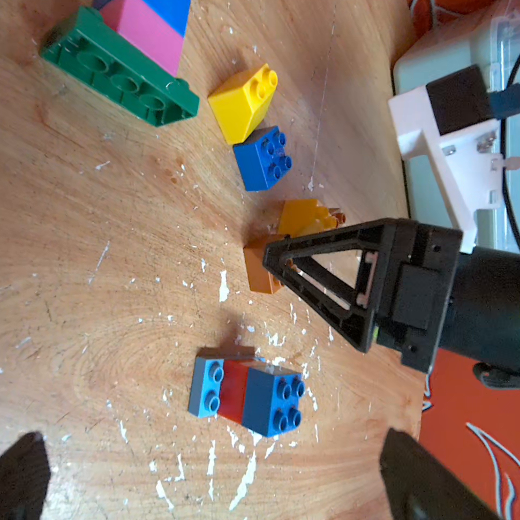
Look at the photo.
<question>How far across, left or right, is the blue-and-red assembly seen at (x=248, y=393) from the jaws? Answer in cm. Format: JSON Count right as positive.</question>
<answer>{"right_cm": 2.1}</answer>
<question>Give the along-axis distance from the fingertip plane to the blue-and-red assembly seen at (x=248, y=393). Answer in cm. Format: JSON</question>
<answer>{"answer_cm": 8.4}</answer>
